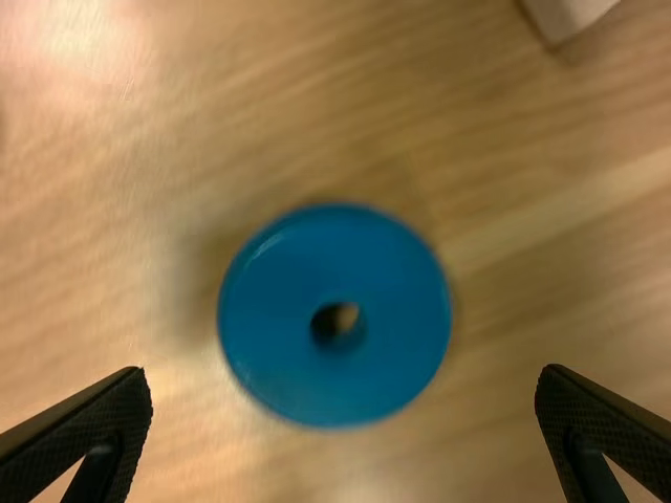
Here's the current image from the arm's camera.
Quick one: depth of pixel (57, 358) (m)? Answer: 0.13 m.
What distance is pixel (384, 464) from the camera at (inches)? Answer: 6 in.
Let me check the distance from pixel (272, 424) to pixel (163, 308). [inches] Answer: 2 in.
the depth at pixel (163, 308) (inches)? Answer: 5 in.
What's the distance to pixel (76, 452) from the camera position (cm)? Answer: 6 cm.
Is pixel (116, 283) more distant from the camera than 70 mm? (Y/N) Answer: Y.
